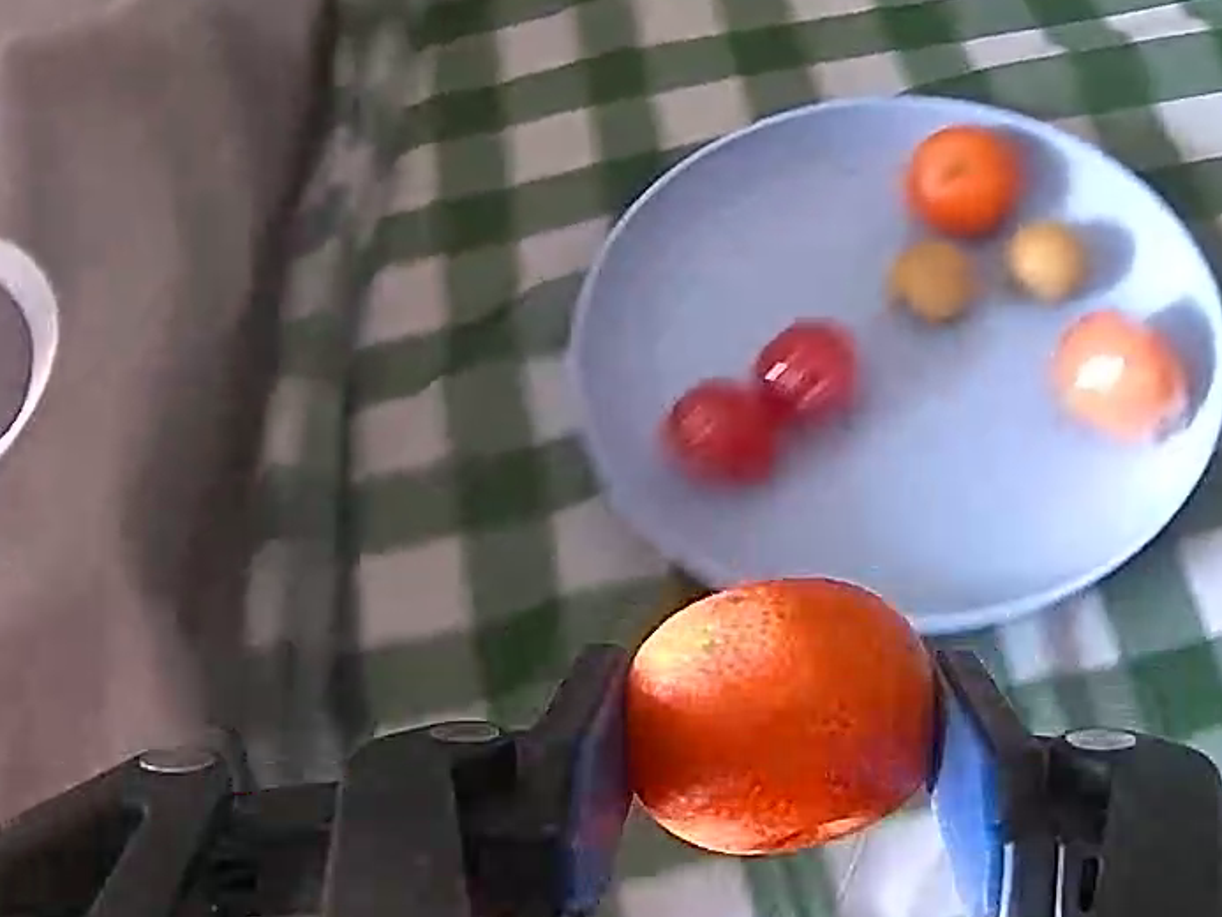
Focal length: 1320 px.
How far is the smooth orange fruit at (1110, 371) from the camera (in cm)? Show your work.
Physical size ≈ 4.1 cm
Endpoints: (1059, 346), (1185, 409)
Apparent size = √((1185 − 1059)² + (409 − 346)²) = 141 px
Distance = focal length × physical size ÷ apparent size = 1320 × 4.1 ÷ 141 = 38.4 cm
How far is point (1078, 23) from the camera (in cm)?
49.8
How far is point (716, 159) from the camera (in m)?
0.43
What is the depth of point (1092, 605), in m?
0.36
